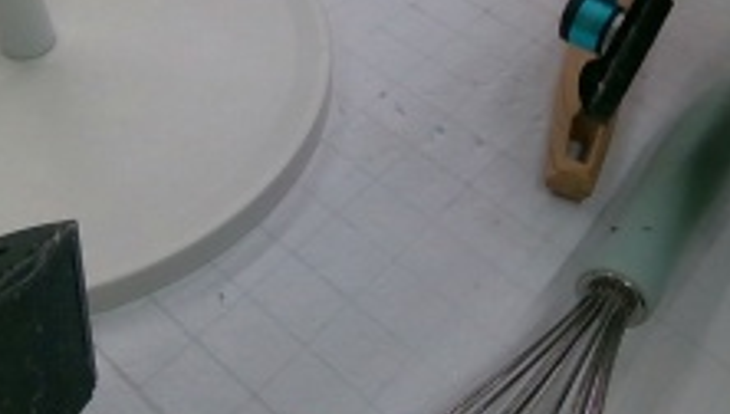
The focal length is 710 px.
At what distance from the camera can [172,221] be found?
0.667 feet

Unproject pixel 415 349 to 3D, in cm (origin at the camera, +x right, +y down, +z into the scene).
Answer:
(1.4, 4.0, 19.9)

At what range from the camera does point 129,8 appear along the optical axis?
0.840 ft

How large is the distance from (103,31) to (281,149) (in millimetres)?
82

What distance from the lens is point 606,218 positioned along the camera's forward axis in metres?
0.23

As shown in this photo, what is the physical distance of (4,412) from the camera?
7.2 centimetres

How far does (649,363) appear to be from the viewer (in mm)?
203

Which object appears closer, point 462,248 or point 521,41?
point 462,248

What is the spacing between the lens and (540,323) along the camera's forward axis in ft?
0.68

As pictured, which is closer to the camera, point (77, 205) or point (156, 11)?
point (77, 205)

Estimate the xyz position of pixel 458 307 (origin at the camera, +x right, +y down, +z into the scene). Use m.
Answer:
(0.027, 0.029, 0.208)

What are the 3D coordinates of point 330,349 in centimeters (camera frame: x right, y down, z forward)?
(-1.0, 3.9, 19.6)

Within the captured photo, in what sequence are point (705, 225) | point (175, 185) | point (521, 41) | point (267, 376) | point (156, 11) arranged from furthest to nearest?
point (521, 41) → point (156, 11) → point (705, 225) → point (175, 185) → point (267, 376)

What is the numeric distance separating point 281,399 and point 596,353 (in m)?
0.09

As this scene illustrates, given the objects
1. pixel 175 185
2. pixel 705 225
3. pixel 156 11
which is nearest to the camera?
pixel 175 185

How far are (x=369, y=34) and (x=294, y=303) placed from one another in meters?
0.12

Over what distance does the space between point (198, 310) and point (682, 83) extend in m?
0.20

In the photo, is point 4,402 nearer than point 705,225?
Yes

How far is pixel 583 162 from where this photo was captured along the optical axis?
0.23 metres

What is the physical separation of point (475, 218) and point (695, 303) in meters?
0.07

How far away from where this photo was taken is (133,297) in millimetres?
198

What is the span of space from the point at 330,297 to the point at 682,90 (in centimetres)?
16.3

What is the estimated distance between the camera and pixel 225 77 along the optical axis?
0.24 m
